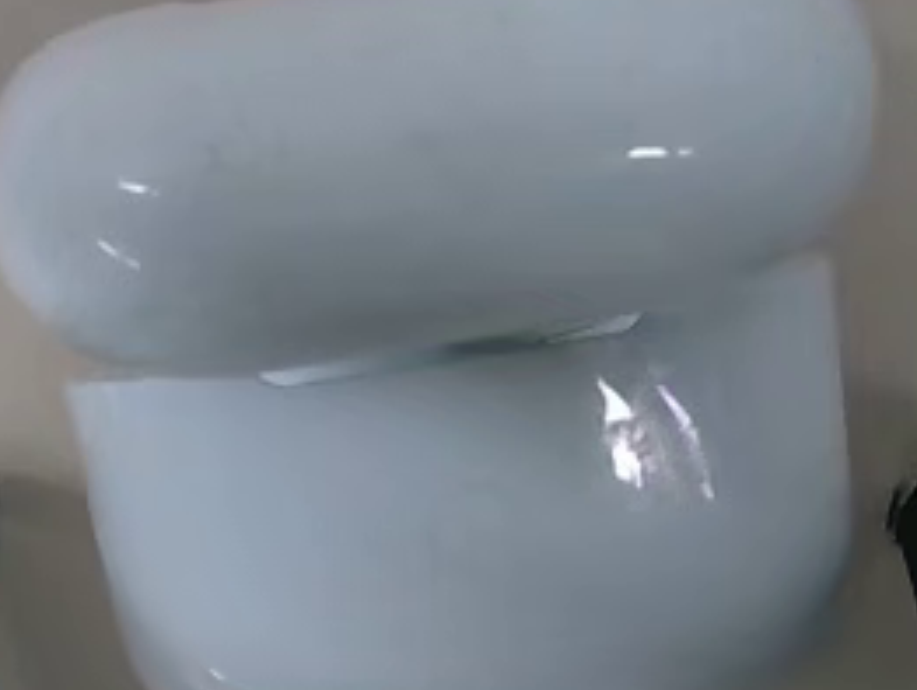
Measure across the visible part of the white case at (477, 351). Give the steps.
Actual size ≈ 4.9 cm
Endpoints: (79, 423), (830, 289)
Size in pixels = √((830 - 79)² + (423 - 289)²) = 763 px
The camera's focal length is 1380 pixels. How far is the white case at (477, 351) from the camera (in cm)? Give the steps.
Depth = focal length × actual size / size in pixels = 1380 × 4.9 / 763 = 8.9 cm
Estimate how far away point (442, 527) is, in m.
0.086
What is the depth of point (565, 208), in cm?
7.1
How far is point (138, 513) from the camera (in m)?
0.090
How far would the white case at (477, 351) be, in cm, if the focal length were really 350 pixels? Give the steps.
Depth = focal length × actual size / size in pixels = 350 × 4.9 / 763 = 2.2 cm
